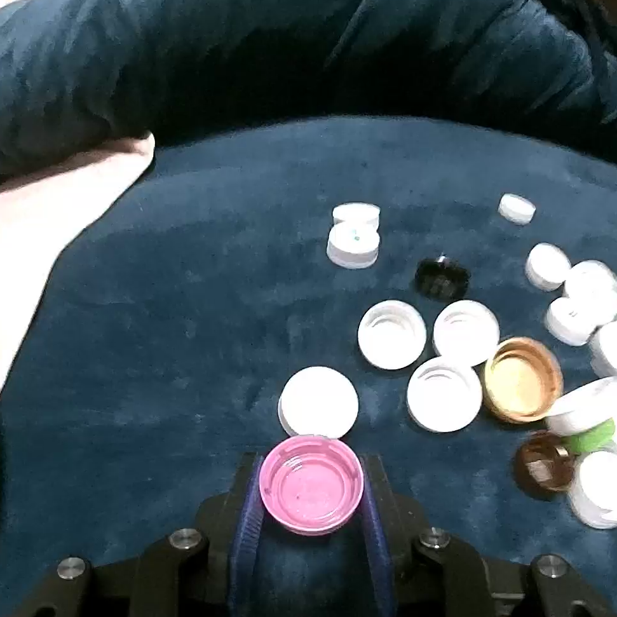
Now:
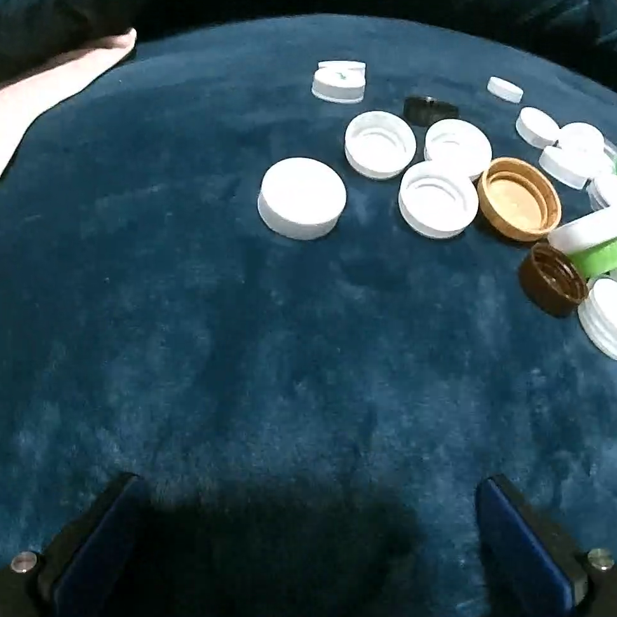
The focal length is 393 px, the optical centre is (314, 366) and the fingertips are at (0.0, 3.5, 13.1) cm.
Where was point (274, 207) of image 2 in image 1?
[293, 425]
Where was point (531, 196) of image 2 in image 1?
[533, 371]
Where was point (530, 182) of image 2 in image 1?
[534, 357]
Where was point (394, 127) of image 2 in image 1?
[406, 313]
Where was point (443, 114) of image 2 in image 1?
[453, 283]
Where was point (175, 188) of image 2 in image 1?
[200, 384]
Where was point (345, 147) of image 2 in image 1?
[359, 338]
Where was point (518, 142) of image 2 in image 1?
[526, 290]
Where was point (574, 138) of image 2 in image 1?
[582, 281]
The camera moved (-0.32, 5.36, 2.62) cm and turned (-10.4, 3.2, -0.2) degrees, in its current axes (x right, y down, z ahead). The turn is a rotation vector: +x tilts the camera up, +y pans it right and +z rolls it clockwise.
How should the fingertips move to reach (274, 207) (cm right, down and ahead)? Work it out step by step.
Match in image 1: (293, 425)
Lens distortion: too large to triangulate
Depth by eye: about 13.5 cm
Right of the camera: about -1.5 cm
Down from the camera: about -5.8 cm
Offset = (right, down, depth) - fingertips = (-1.5, -5.8, 13.5) - (0.0, 3.5, 13.1) = (-1.5, -9.3, 0.4) cm
Between the fingers? no
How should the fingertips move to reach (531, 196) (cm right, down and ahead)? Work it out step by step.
Match in image 1: (533, 371)
Lens distortion: too large to triangulate
Depth by eye: about 15.2 cm
Right of the camera: about 10.2 cm
Down from the camera: about -8.0 cm
Offset = (right, down, depth) - fingertips = (10.2, -8.0, 15.2) - (0.0, 3.5, 13.1) = (10.2, -11.5, 2.1) cm
Between the fingers? no
